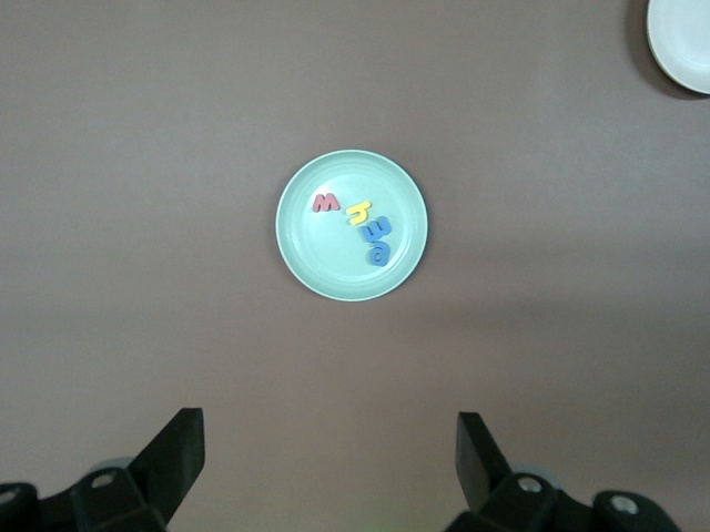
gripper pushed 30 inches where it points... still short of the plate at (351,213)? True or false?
False
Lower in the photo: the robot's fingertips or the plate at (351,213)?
The robot's fingertips
